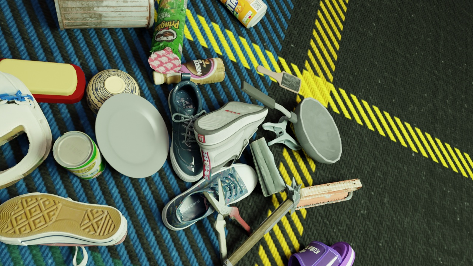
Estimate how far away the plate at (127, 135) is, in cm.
69.7
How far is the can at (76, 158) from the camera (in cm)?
63.0
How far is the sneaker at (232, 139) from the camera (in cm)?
76.5
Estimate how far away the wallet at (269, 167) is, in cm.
77.9
